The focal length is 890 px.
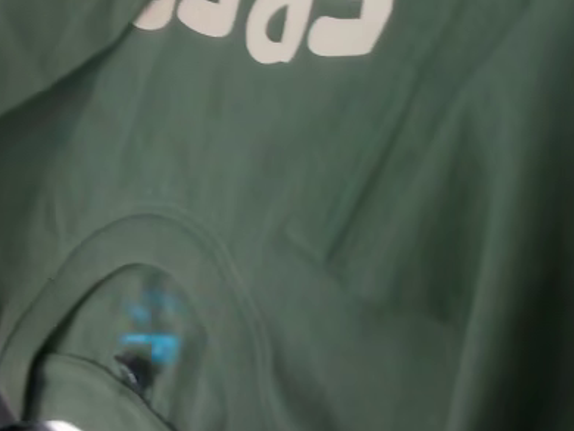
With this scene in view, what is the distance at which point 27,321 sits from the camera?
418 mm

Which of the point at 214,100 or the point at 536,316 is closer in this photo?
the point at 536,316

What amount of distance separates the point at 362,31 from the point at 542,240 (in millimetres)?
97

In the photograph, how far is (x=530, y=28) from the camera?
0.740 ft

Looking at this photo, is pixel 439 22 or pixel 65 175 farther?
pixel 65 175

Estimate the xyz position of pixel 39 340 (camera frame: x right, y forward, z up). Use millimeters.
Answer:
(-109, 407, -55)

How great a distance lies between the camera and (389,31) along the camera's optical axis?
0.27 metres

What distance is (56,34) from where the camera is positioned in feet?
1.36

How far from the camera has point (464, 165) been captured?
0.24 m

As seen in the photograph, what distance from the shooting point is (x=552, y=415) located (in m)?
0.22

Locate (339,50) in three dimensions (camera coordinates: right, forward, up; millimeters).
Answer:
(17, 286, 54)

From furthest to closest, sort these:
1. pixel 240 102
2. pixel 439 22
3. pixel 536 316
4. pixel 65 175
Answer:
pixel 65 175 > pixel 240 102 > pixel 439 22 > pixel 536 316

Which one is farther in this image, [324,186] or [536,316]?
[324,186]

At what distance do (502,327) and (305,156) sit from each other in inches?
3.79

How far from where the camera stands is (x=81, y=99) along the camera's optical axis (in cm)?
40.4

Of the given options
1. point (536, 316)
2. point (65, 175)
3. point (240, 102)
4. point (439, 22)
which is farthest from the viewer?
point (65, 175)

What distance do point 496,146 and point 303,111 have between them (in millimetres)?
85

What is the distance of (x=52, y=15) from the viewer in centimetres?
41.8

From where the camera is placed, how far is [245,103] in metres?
0.32

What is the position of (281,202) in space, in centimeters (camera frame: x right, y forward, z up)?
(-0.2, 29.7, 0.4)

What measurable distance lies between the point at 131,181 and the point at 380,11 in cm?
13.9

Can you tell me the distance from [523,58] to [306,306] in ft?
0.34

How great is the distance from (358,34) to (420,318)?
9.3 centimetres
